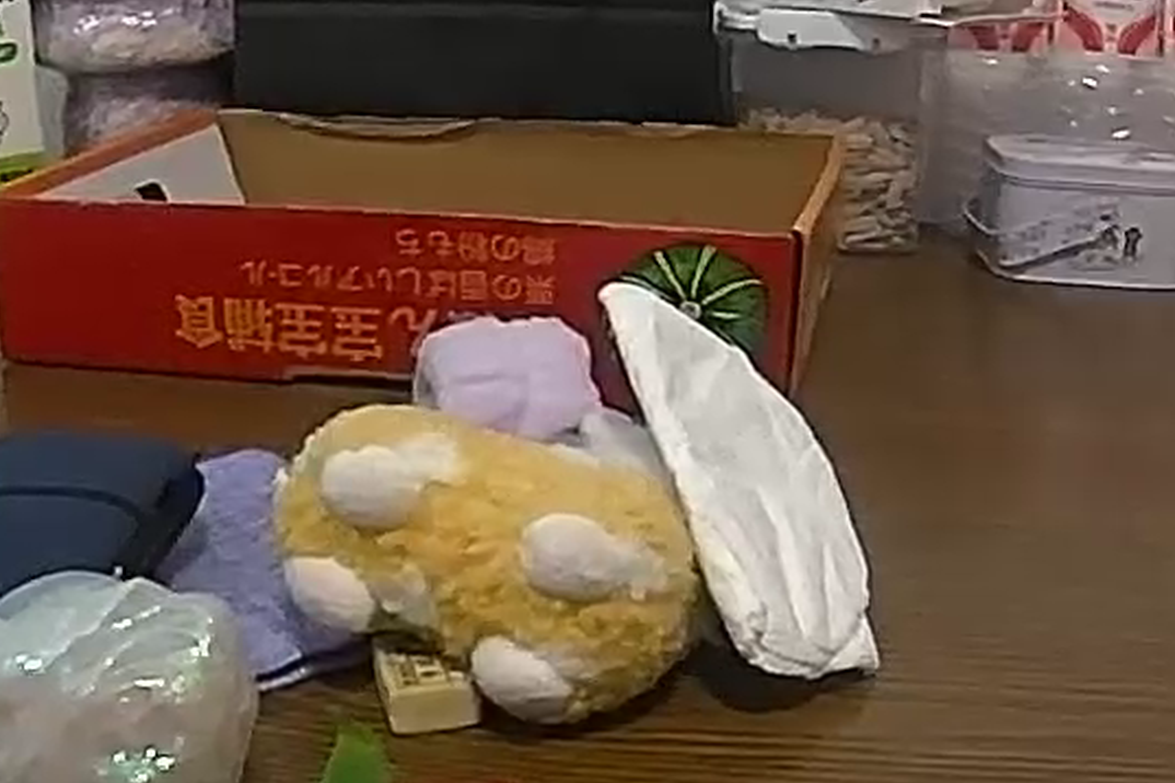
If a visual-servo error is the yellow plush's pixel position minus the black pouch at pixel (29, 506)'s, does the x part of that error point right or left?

right

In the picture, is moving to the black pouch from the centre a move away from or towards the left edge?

towards

